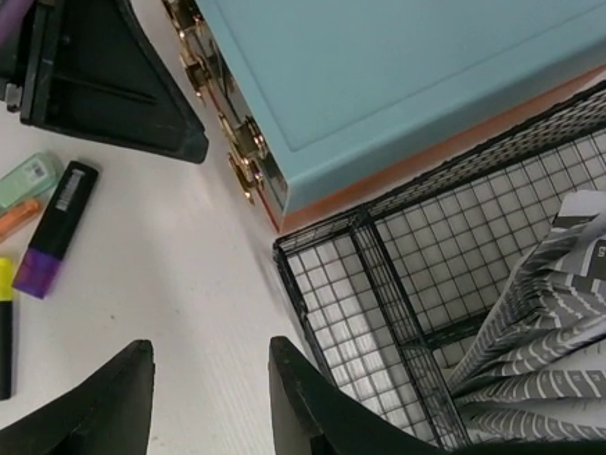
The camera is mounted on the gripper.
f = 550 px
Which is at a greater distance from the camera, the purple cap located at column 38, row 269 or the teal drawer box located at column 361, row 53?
The purple cap.

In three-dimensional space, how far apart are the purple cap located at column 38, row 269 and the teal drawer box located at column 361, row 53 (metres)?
About 0.262 m.

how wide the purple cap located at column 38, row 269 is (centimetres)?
About 2.7 cm.

